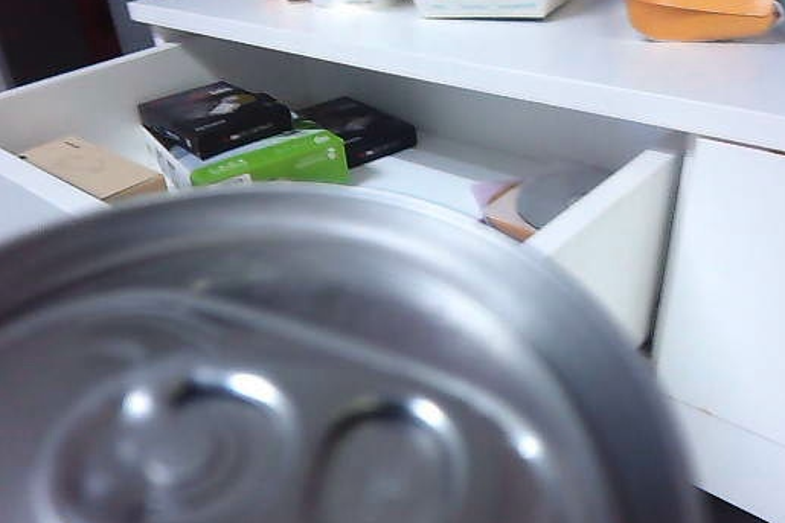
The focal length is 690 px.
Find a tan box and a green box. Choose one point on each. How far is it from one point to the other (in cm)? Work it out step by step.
Tan box: pixel (99, 173), depth: about 59.4 cm
Green box: pixel (308, 154), depth: about 60.2 cm
Gap in the image plane: about 17.8 cm
Depth gap = 60.2 - 59.4 = 0.8 cm
Straight-line distance = sqrt(gap in the image plane^2 + depth gap^2) = sqrt(17.8^2 + 0.8^2) = 17.8 cm
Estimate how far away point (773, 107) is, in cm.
37.0
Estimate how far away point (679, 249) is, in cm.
43.4
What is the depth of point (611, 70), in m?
0.439
